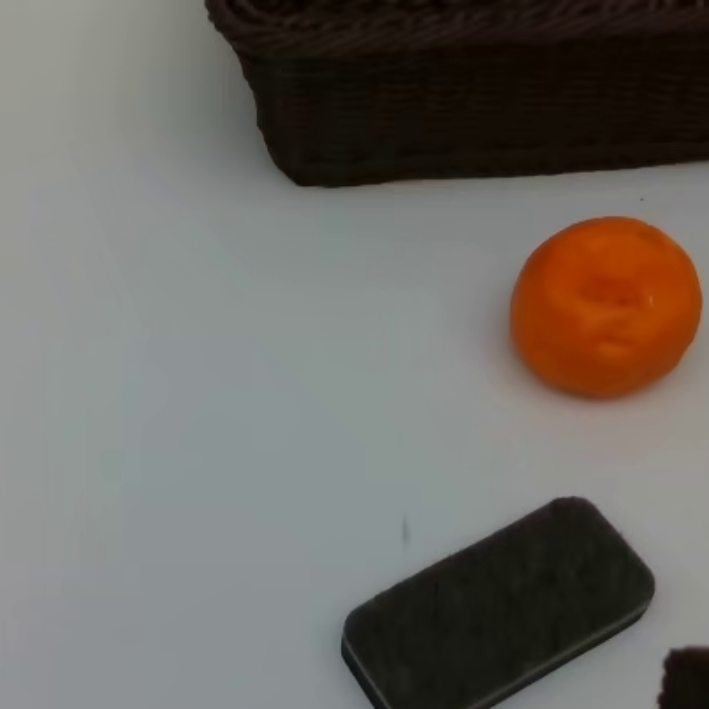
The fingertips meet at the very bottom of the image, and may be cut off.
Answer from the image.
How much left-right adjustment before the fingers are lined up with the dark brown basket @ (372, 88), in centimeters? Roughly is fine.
Right: 5 centimeters
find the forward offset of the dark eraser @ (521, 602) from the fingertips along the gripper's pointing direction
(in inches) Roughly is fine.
9 inches
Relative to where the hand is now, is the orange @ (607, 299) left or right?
Right
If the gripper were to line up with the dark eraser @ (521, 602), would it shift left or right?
Right
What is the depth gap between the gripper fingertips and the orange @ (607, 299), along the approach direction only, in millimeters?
305 millimeters
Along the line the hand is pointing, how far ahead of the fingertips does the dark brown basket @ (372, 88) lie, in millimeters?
382 millimeters
